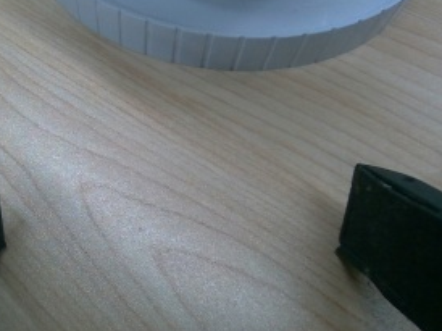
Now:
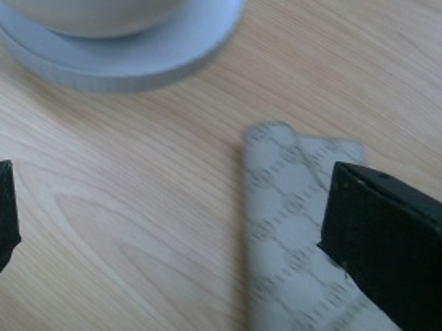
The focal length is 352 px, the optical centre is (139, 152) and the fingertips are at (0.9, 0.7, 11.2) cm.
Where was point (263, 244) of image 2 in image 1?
out of view
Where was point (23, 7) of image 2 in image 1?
out of view
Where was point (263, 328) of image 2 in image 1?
out of view
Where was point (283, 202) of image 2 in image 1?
out of view
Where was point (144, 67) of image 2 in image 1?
[294, 23]
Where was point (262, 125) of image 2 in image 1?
out of view
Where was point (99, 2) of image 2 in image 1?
out of view
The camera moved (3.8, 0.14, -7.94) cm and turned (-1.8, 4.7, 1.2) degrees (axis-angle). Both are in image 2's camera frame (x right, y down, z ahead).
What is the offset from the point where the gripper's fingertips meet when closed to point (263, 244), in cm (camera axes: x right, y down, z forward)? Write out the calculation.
Same point in image 1: out of view, so can't triangulate
Estimated depth ~ 14.9 cm
Right of the camera = (x - centre x) * depth / focal length = (263 - 139) * 14.9 / 352 = 5.2 cm
Down from the camera = (y - centre y) * depth / focal length = (244 - 152) * 14.9 / 352 = 3.9 cm
From the fingertips = (right, down, depth) - fingertips = (5.2, 3.9, 14.9) - (0.9, 0.7, 11.2) = (4.3, 3.2, 3.7) cm
Would closing now pinch that exact spot? no
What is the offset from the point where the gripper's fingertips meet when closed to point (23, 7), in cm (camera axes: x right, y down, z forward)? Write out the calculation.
Same point in image 1: out of view, so can't triangulate
Estimated depth ~ 16.0 cm
Right of the camera = (x - centre x) * depth / focal length = (23 - 139) * 16.0 / 352 = -5.3 cm
Down from the camera = (y - centre y) * depth / focal length = (7 - 152) * 16.0 / 352 = -6.6 cm
From the fingertips = (right, down, depth) - fingertips = (-5.3, -6.6, 16.0) - (0.9, 0.7, 11.2) = (-6.2, -7.3, 4.8) cm
Would closing now pinch that exact spot? no
